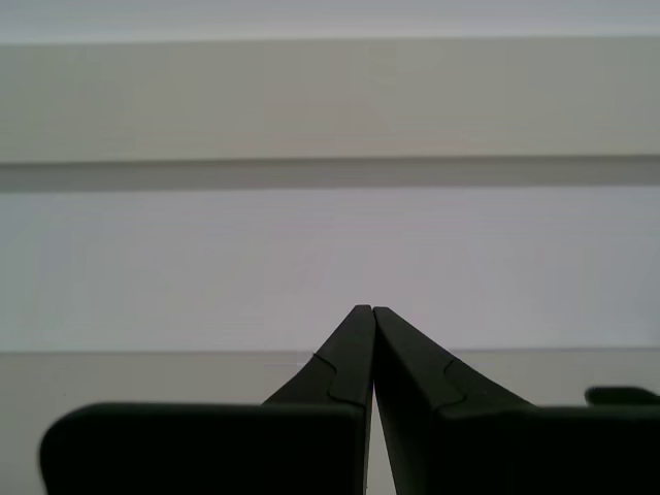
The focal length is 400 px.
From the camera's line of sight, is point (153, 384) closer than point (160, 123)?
No

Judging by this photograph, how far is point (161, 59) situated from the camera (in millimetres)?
410

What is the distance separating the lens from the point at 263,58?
0.40 metres

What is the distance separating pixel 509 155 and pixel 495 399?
0.44 m

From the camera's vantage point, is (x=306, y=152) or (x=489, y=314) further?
(x=489, y=314)

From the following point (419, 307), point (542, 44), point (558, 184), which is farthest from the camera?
point (419, 307)

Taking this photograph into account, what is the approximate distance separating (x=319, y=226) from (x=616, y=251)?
38.1 cm

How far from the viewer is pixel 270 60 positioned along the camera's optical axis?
401 mm

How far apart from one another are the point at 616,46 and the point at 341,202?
0.32 m

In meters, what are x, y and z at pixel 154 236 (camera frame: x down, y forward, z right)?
(-0.017, 0.516, -0.239)

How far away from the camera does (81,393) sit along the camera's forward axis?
505 mm

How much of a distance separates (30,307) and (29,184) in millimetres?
185

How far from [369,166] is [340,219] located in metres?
0.07

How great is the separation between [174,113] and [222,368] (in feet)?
1.10

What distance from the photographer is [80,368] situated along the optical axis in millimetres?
546

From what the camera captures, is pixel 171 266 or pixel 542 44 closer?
pixel 542 44

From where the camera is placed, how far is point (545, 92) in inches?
16.10

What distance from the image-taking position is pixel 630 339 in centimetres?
56.1

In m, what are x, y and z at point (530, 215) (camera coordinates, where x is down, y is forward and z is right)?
(-0.043, 0.492, 0.239)

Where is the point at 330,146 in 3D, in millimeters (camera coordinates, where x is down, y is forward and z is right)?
(-113, 440, -8)

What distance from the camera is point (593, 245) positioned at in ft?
1.65

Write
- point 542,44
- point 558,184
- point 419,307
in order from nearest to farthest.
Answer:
point 542,44, point 558,184, point 419,307

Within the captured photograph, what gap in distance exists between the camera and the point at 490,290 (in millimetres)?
538
